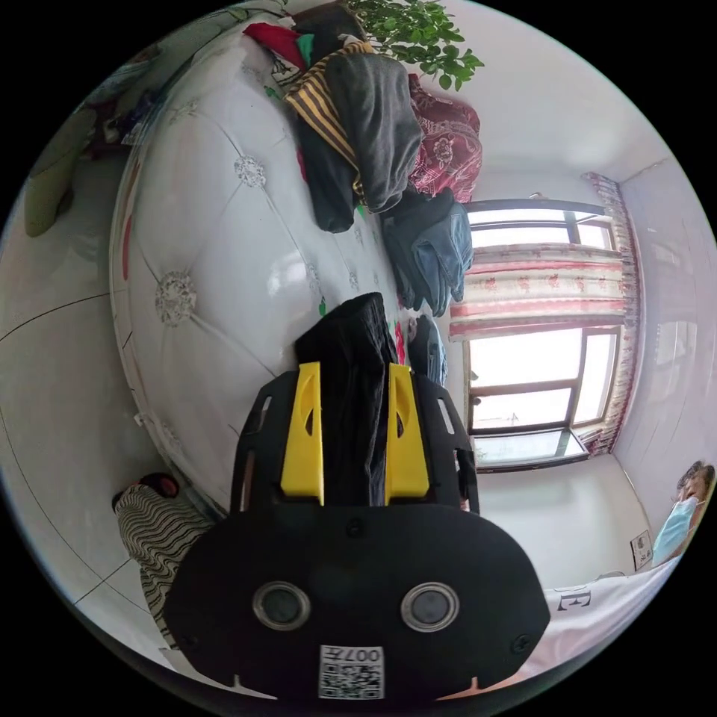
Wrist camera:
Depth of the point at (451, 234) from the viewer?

0.49 metres.

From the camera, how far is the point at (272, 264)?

0.15 metres.

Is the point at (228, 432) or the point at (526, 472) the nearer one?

The point at (228, 432).

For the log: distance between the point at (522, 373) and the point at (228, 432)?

2.73 metres.

